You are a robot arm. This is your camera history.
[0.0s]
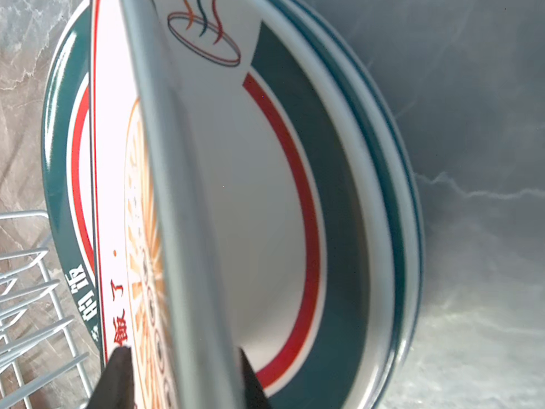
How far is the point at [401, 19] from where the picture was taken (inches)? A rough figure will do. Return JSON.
{"estimate_in": 5}
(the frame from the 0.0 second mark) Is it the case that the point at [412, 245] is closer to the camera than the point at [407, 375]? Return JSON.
{"estimate": true}
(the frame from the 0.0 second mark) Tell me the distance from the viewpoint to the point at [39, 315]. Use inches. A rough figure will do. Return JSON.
{"estimate_in": 13}
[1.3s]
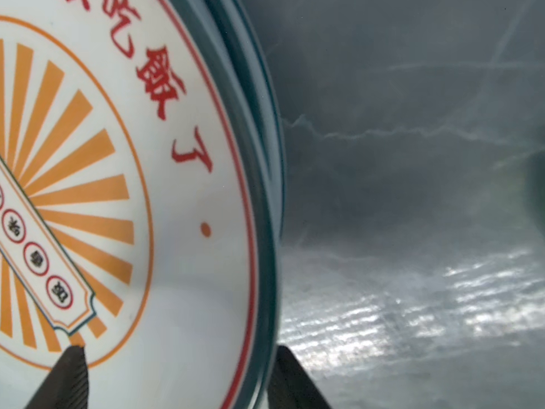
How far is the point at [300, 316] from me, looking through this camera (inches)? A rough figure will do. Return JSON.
{"estimate_in": 5}
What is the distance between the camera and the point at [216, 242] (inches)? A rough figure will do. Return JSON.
{"estimate_in": 3}
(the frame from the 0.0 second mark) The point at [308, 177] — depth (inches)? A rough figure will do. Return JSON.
{"estimate_in": 4}
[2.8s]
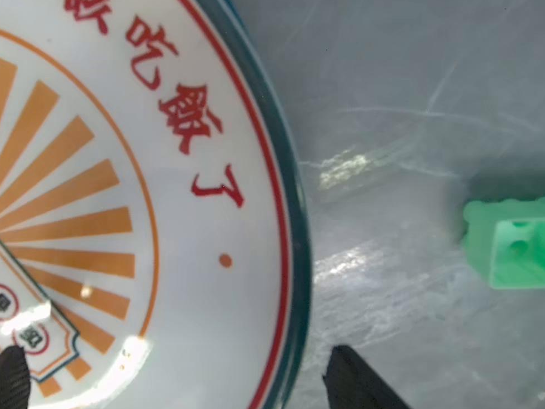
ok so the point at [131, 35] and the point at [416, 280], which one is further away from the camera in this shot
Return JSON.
{"estimate": "point at [416, 280]"}
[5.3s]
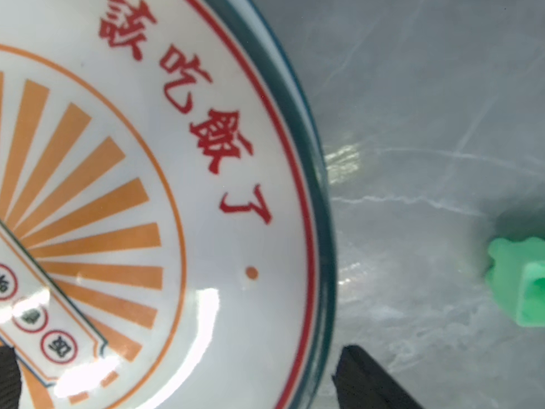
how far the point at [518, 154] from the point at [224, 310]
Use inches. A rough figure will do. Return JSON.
{"estimate_in": 4}
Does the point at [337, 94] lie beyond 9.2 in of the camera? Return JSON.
{"estimate": false}
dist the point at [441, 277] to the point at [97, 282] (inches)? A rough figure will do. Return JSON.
{"estimate_in": 5}
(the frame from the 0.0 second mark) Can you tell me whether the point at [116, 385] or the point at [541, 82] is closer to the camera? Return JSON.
{"estimate": "point at [116, 385]"}
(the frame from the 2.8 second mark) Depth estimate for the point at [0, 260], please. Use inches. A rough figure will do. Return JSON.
{"estimate_in": 4}
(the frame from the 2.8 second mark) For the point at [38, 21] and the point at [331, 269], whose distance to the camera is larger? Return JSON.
{"estimate": "point at [331, 269]"}
